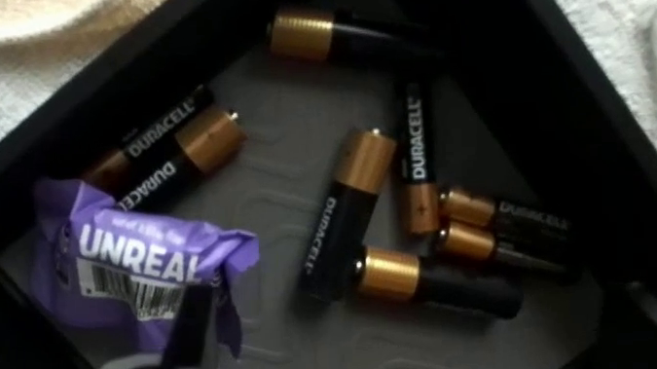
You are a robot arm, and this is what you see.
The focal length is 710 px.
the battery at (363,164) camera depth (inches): 8
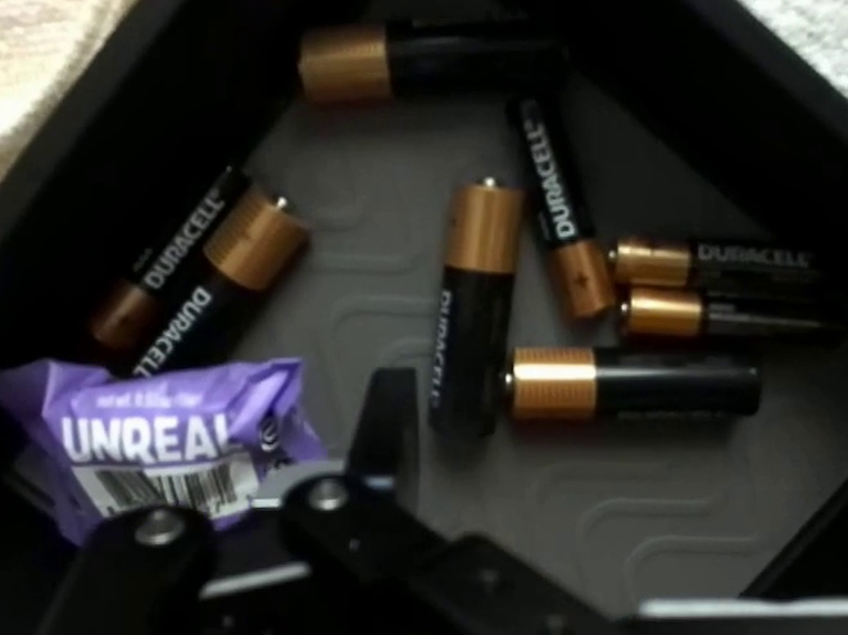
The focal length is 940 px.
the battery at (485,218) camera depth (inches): 7
